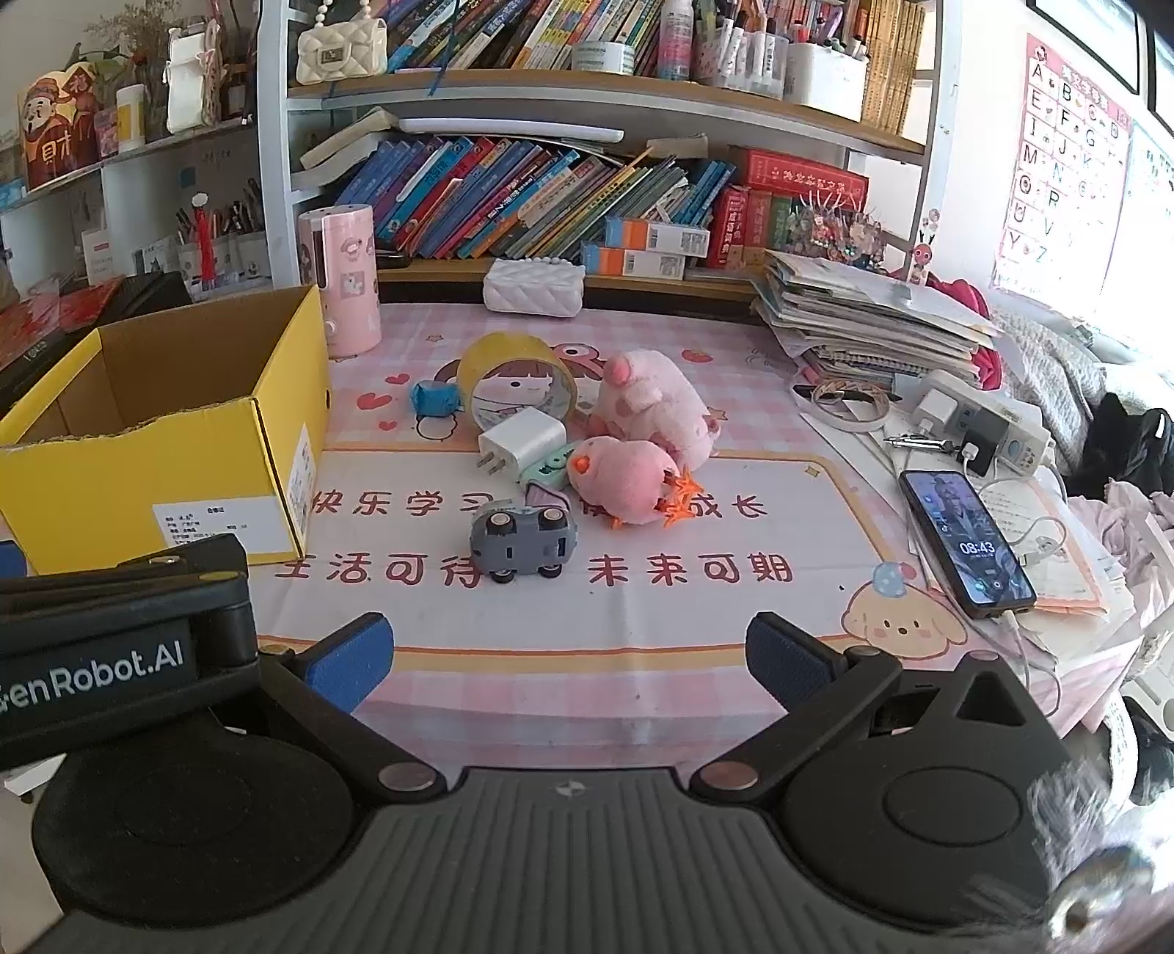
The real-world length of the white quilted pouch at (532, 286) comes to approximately 12.3 cm.
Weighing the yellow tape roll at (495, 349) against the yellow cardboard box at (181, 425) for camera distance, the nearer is the yellow cardboard box.
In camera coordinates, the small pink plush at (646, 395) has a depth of 39.6 cm.
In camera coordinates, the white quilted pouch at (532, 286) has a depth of 64.4 cm.
